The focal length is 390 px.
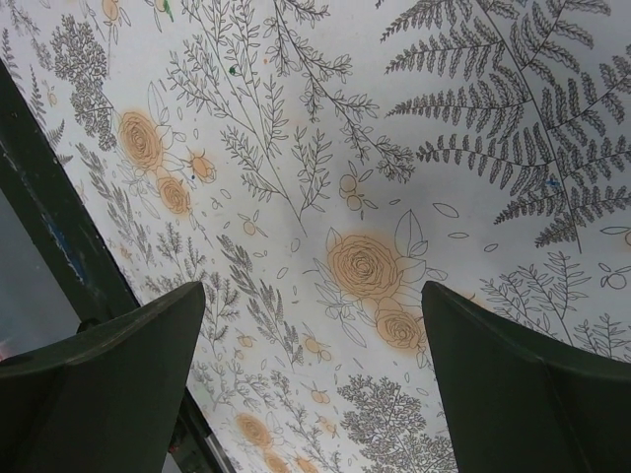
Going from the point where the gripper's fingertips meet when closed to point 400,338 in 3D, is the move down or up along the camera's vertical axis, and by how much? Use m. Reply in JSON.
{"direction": "down", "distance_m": 0.037}

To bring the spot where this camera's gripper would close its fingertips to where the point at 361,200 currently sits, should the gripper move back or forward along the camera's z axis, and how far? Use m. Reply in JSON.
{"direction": "forward", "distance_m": 0.048}

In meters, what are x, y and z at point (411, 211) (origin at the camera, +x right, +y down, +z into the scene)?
(0.046, -0.014, 0.187)

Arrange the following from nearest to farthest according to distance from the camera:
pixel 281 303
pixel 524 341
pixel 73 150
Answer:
pixel 524 341 → pixel 281 303 → pixel 73 150

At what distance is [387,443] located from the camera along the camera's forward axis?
0.874 feet

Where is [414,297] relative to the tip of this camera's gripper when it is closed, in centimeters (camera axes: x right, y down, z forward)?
(5.4, 1.1, 5.7)

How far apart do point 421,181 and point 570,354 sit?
0.111m

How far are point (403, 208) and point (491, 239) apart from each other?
0.042 metres

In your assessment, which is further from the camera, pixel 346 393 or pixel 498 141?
pixel 346 393

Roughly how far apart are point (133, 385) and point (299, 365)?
19.5 cm

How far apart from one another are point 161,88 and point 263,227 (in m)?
0.103

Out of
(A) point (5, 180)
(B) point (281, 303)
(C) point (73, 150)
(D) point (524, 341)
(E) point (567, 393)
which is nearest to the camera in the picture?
(E) point (567, 393)

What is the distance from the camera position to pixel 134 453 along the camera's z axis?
0.305 ft

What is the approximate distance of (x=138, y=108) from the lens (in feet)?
0.812

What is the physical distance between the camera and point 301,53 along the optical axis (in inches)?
7.10

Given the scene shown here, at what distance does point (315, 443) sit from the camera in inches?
12.16

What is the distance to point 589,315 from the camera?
0.547 ft

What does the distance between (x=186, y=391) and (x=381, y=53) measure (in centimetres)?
35.4

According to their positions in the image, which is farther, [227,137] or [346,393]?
[346,393]

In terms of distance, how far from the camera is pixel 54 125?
0.983ft

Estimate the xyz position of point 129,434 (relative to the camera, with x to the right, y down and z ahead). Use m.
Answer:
(-0.044, 0.045, 0.090)

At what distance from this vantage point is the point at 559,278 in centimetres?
16.6

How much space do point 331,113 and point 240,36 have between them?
0.201 feet

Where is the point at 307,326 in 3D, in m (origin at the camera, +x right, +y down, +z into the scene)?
(-0.006, 0.057, 0.256)

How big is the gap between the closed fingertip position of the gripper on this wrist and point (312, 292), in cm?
9.2

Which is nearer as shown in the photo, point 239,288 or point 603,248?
point 603,248

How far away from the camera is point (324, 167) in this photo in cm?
20.0
